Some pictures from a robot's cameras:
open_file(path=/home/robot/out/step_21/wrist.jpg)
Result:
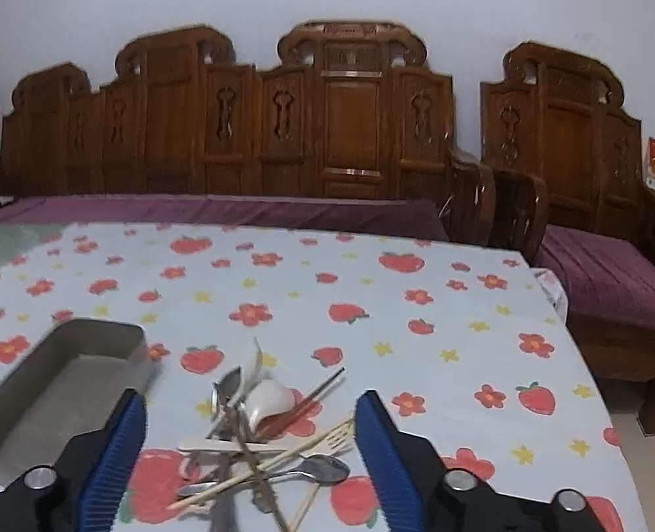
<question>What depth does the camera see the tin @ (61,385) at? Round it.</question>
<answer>about 36 centimetres</answer>
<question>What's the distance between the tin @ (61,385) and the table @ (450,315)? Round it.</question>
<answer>about 50 centimetres</answer>
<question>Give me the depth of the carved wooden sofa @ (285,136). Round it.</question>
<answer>about 139 centimetres</answer>
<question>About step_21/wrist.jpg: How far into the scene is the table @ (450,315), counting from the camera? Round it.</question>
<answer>about 54 centimetres</answer>
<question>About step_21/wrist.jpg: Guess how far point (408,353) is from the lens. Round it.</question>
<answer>about 46 centimetres</answer>
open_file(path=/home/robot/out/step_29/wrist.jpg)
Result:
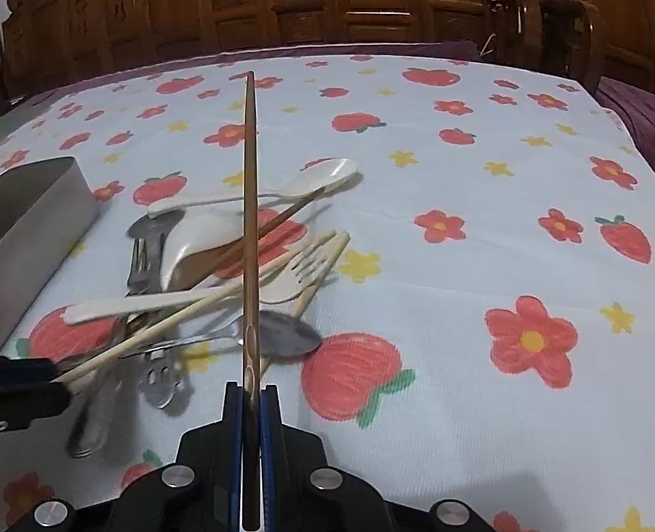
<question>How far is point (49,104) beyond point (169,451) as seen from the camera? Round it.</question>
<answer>about 55 centimetres</answer>
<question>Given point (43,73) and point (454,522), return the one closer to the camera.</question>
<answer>point (454,522)</answer>
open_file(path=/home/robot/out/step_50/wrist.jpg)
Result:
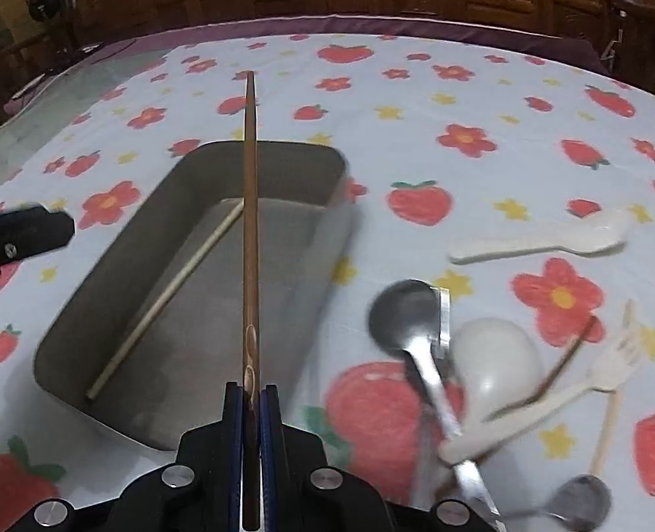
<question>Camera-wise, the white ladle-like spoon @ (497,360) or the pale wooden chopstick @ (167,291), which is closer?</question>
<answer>the white ladle-like spoon</answer>
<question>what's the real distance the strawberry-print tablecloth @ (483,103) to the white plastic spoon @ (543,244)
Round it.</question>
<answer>about 22 centimetres</answer>
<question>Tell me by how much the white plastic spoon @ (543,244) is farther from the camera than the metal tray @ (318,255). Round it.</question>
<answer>about 4 centimetres</answer>
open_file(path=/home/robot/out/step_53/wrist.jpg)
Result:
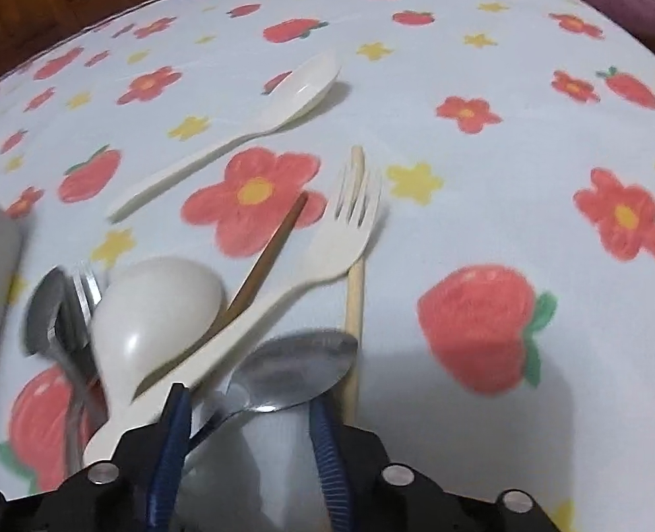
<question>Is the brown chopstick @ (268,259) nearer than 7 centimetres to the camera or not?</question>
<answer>nope</answer>
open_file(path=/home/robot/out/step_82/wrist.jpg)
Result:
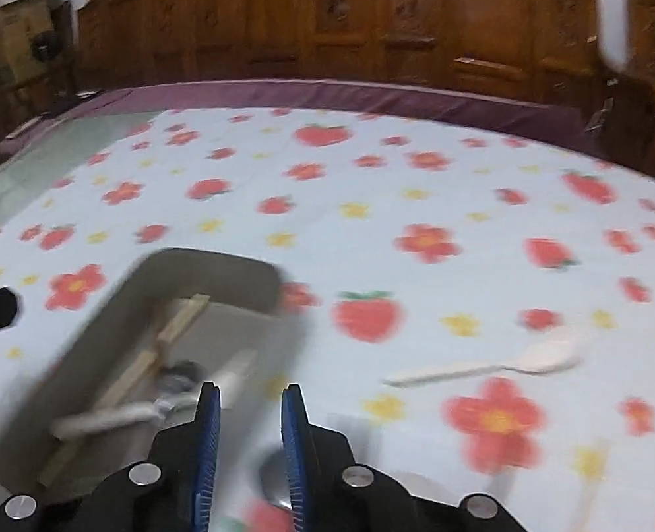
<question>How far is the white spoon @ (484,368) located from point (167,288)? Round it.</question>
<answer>about 25 centimetres</answer>
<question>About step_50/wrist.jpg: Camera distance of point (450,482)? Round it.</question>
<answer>about 17 centimetres</answer>
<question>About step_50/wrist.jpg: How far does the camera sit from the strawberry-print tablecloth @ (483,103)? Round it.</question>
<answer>about 40 centimetres</answer>
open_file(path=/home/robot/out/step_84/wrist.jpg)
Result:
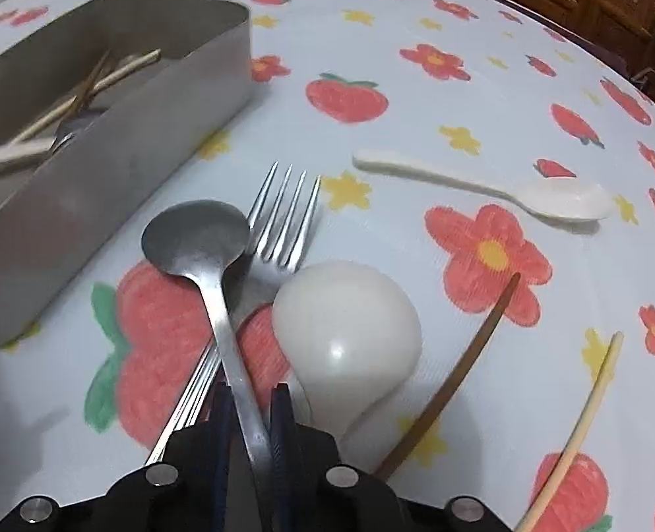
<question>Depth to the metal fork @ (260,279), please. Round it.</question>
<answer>about 15 centimetres</answer>
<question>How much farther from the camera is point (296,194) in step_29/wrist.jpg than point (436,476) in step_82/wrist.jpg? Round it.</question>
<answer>8 centimetres</answer>
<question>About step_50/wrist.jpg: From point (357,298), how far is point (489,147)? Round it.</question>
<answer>about 21 centimetres</answer>
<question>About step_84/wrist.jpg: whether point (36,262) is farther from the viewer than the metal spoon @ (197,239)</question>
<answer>nope</answer>
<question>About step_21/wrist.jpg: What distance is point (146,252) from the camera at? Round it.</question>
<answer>about 70 centimetres</answer>
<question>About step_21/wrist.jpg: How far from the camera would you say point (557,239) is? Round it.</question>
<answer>about 111 centimetres</answer>
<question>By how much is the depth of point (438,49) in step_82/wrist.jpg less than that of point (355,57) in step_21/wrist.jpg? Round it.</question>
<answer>23 centimetres</answer>
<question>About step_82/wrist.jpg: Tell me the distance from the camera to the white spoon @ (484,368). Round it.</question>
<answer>about 26 centimetres</answer>
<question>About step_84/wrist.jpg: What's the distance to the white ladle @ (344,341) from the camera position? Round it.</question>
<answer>about 13 centimetres</answer>
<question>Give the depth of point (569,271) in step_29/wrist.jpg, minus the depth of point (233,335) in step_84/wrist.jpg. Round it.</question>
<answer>9 centimetres</answer>
